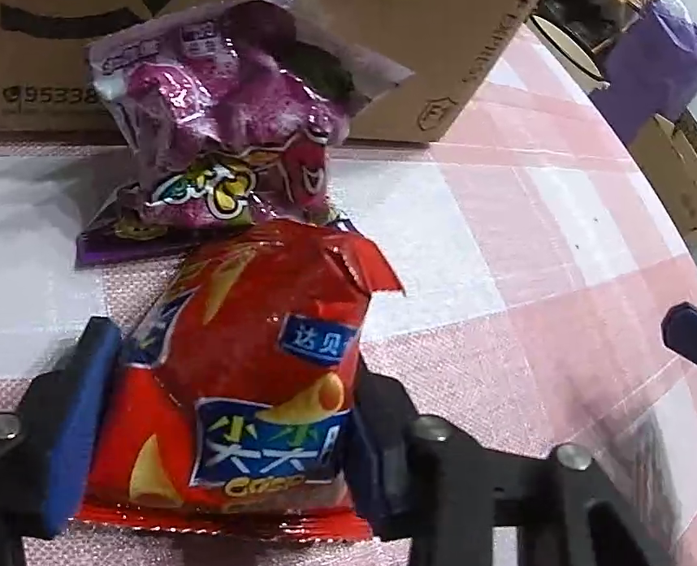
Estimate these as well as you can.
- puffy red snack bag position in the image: <256, 385>
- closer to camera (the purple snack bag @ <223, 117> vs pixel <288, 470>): Pixel <288, 470>.
